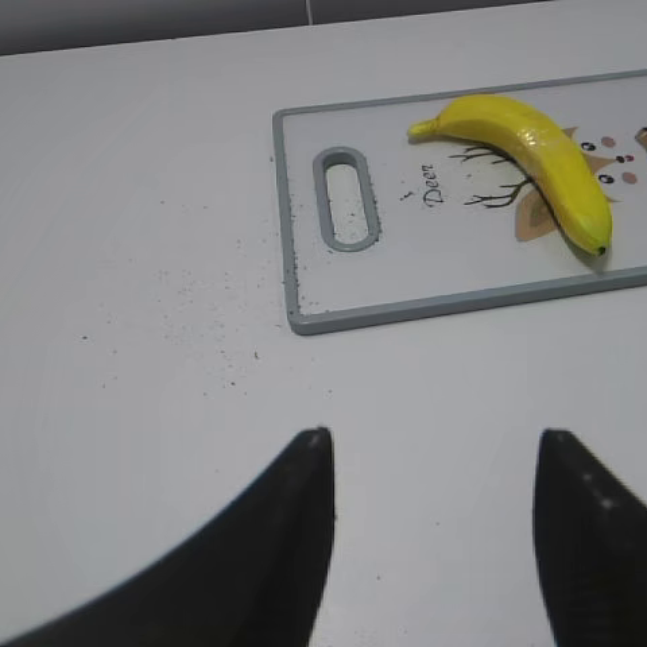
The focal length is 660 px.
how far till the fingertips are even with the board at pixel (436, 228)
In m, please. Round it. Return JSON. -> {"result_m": 0.35}
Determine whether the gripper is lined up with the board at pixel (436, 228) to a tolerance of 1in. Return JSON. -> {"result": false}
